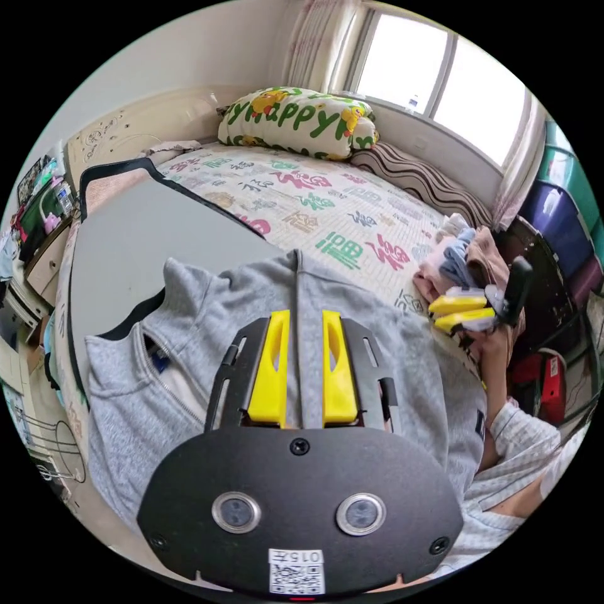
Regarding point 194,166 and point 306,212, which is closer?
point 306,212

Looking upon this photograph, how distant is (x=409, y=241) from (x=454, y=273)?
0.684ft

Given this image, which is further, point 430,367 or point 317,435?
point 430,367

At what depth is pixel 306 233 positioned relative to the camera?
0.402 m

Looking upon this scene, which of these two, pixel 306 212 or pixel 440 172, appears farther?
pixel 440 172

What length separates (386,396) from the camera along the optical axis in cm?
6.7

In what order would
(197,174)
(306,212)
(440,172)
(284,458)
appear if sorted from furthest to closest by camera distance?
(440,172) → (197,174) → (306,212) → (284,458)

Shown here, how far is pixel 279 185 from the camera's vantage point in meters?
0.534

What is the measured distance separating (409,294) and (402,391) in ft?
0.741

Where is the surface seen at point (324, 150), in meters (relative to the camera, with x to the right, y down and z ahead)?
(0.114, -0.953, 0.821)

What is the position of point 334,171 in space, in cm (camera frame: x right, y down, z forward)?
(14.9, -70.2, 75.4)

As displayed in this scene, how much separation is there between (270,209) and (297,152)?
867 mm

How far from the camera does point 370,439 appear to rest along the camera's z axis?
47mm

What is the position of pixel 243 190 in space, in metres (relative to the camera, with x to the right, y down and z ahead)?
(-0.204, -0.381, 0.489)

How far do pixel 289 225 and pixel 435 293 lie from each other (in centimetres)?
38.3

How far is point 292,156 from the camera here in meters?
0.826

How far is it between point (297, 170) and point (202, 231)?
1.931ft

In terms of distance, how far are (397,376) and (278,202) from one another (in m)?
0.515

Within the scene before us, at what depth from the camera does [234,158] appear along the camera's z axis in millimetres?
709

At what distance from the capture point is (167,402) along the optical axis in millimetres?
161

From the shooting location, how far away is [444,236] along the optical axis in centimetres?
47.0

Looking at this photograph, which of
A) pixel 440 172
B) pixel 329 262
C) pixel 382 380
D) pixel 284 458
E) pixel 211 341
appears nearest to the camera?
pixel 284 458

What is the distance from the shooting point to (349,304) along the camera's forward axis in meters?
0.285
